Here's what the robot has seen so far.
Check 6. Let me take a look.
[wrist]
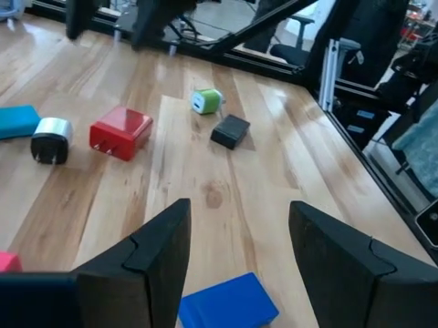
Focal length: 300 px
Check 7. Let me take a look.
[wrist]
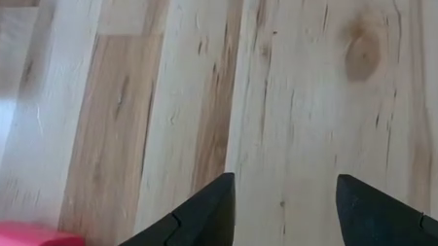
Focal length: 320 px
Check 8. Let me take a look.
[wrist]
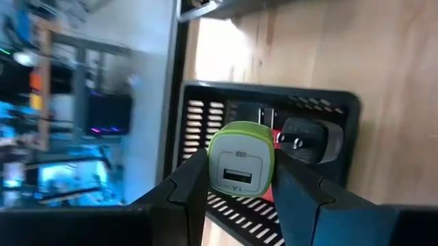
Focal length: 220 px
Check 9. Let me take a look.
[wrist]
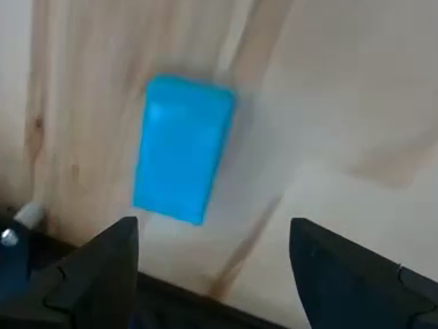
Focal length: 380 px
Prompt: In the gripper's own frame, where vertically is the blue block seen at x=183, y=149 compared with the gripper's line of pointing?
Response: 0.8 centimetres up relative to the gripper axis.

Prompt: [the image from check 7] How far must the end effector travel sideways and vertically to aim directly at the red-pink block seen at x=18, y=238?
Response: Move the gripper 11.6 centimetres left and 3.4 centimetres down.

